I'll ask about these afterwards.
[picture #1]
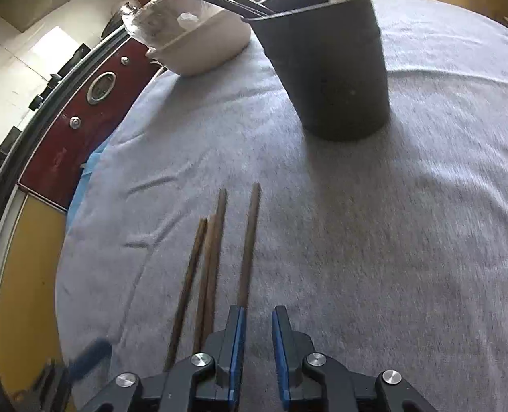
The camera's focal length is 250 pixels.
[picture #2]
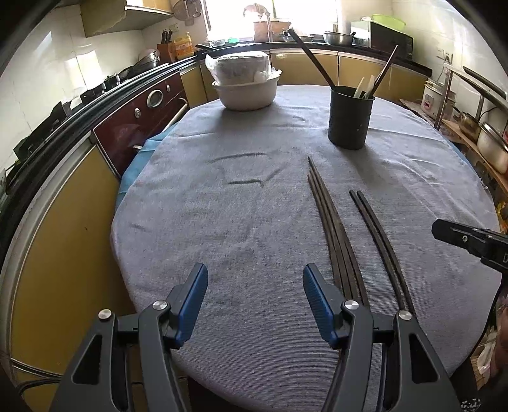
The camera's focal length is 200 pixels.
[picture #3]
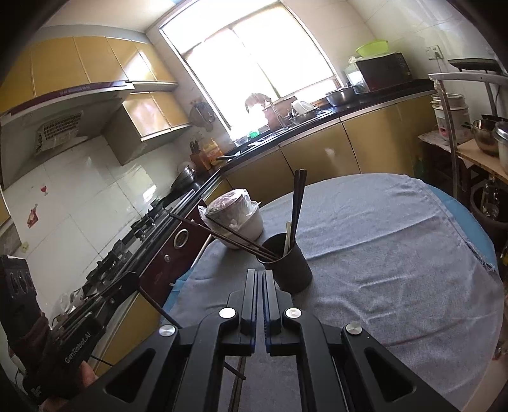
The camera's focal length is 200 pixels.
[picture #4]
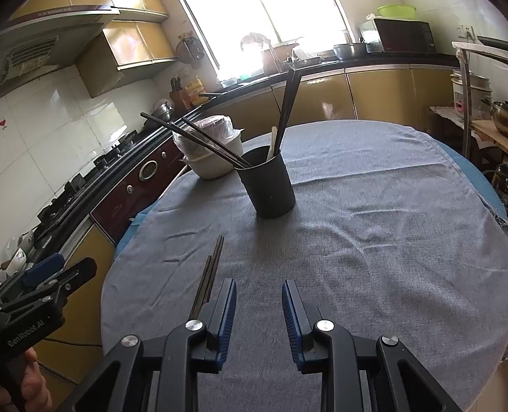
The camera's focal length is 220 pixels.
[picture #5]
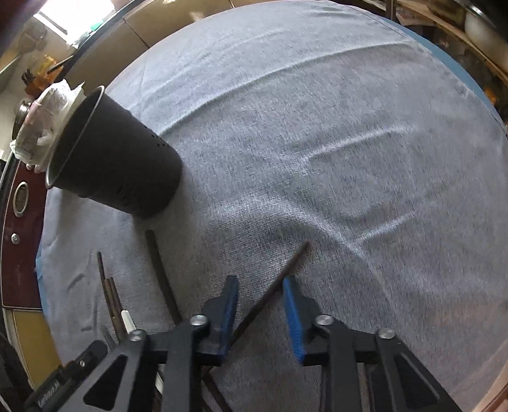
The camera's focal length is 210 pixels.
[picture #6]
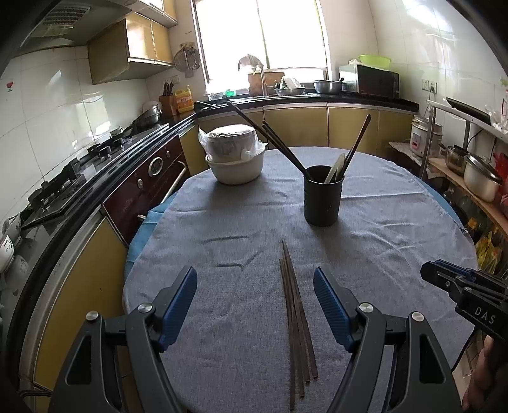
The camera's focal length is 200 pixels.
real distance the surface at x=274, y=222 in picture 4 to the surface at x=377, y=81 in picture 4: 113.6 centimetres
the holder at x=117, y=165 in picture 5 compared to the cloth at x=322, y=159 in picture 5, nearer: the holder
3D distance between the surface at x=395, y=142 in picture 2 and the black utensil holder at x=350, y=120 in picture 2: 15.8 centimetres
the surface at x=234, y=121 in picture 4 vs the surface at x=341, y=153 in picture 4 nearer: the surface at x=341, y=153 in picture 4
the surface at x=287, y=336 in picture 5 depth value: 10.7 centimetres
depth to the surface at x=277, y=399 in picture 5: 9.3 centimetres
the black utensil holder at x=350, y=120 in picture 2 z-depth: 26.8 centimetres
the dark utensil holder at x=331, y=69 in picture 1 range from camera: 12.3 centimetres
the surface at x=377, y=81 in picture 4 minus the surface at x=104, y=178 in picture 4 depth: 37.8 centimetres
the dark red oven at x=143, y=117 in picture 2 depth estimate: 42.7 centimetres
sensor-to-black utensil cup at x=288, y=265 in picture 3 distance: 33.8 centimetres
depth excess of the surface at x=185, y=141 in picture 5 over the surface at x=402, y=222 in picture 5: 7.5 centimetres
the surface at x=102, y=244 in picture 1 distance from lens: 25.7 centimetres
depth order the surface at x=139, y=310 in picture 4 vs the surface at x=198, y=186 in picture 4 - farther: the surface at x=198, y=186 in picture 4
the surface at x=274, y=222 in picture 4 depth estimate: 36.0 centimetres
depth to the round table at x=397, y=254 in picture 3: 30.3 centimetres
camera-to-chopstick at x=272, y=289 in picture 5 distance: 11.9 centimetres
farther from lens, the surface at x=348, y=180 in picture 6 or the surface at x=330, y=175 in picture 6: the surface at x=348, y=180 in picture 6
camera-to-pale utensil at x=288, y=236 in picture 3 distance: 35.1 centimetres
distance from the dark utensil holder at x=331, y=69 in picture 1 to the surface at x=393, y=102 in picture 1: 8.4 centimetres
